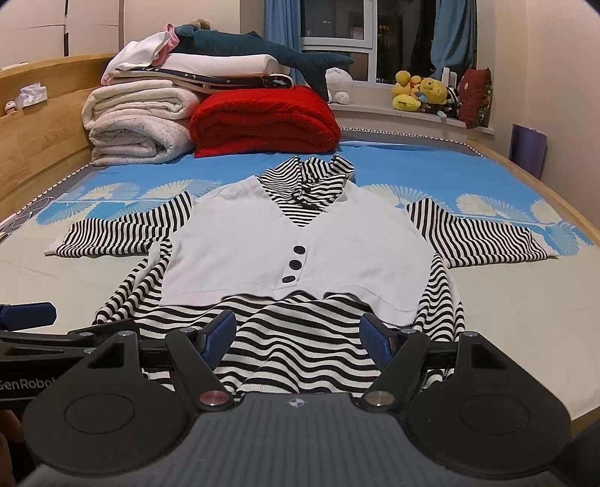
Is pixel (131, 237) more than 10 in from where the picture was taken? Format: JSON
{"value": true}

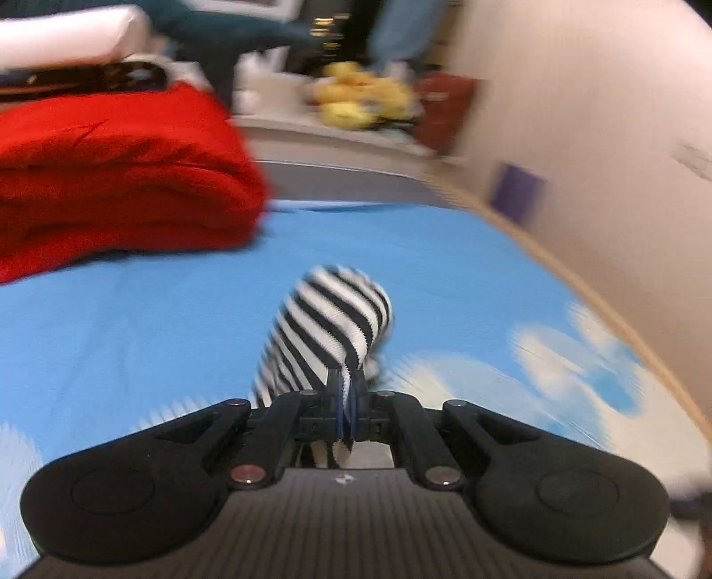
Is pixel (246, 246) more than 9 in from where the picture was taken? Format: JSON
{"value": true}

